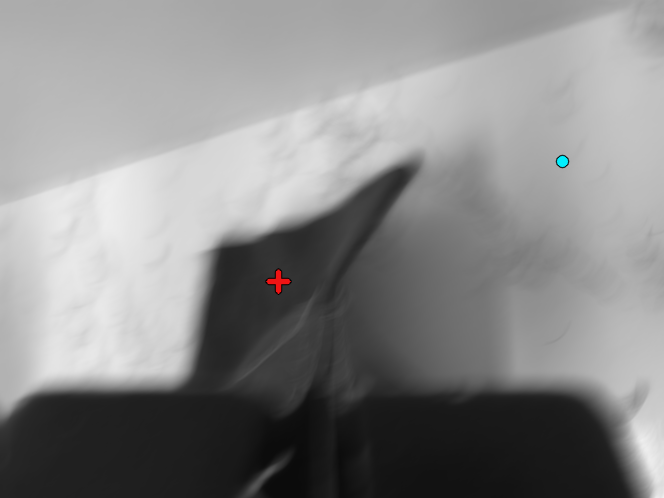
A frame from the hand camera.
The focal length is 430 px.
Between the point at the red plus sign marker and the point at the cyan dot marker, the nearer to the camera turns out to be the point at the cyan dot marker.
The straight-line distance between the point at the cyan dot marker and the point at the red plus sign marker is 171 millimetres.
